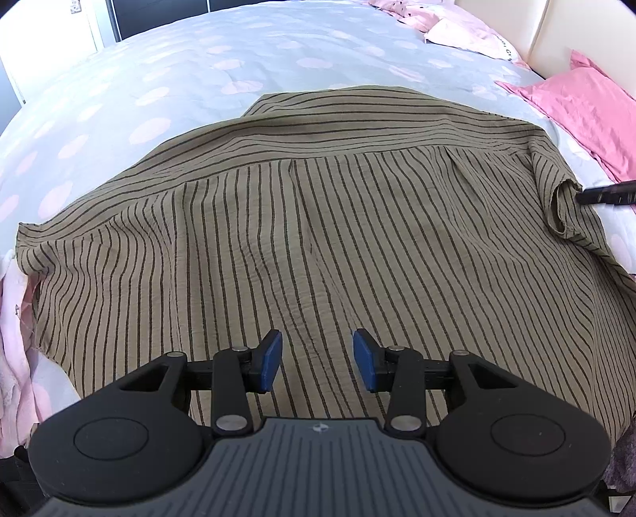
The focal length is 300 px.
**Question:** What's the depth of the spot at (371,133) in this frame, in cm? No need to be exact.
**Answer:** It's about 32 centimetres away.

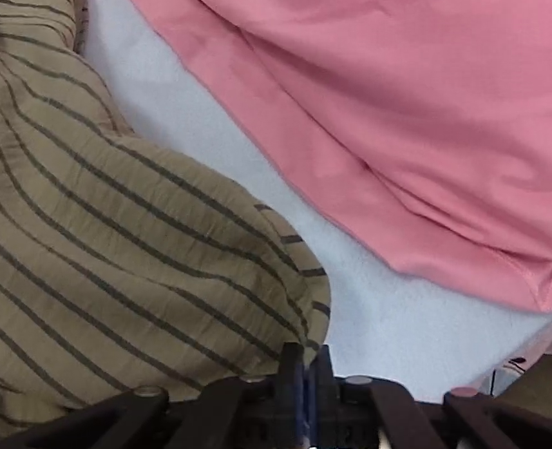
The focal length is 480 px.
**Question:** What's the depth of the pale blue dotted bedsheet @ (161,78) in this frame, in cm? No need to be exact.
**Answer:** It's about 23 centimetres away.

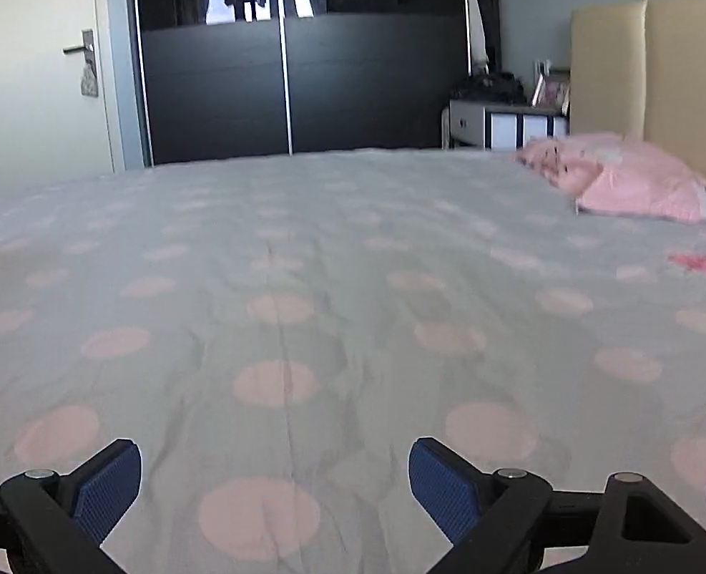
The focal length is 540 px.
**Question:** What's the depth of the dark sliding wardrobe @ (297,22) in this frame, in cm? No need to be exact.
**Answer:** It's about 227 centimetres away.

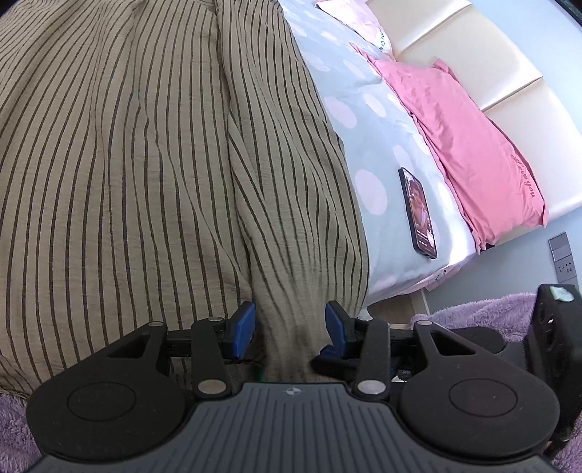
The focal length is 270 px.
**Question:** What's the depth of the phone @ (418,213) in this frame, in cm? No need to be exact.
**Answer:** It's about 41 centimetres away.

